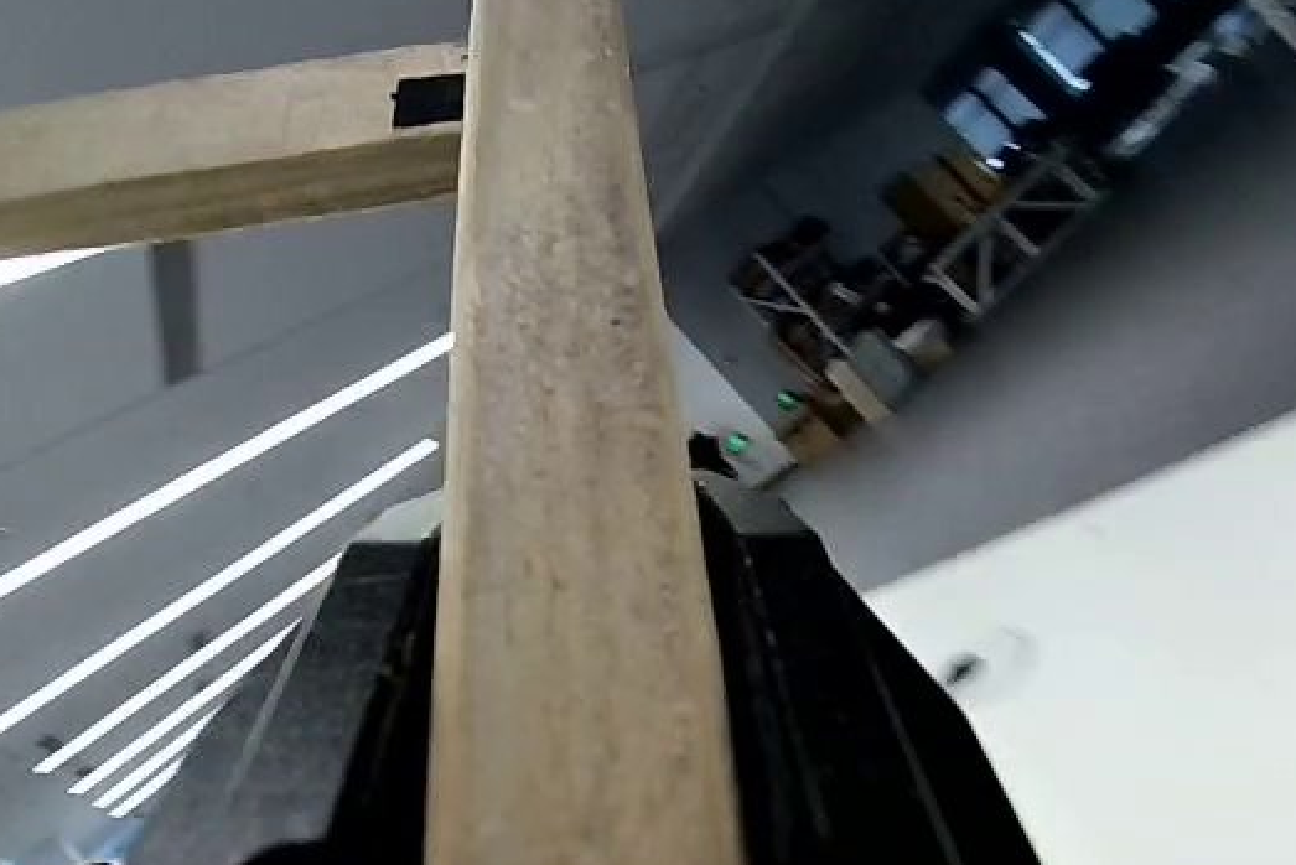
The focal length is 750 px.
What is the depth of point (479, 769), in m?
0.059
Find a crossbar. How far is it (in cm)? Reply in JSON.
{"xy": [122, 172], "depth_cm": 14.6}
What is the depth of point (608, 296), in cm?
7.5
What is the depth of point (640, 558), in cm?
6.3
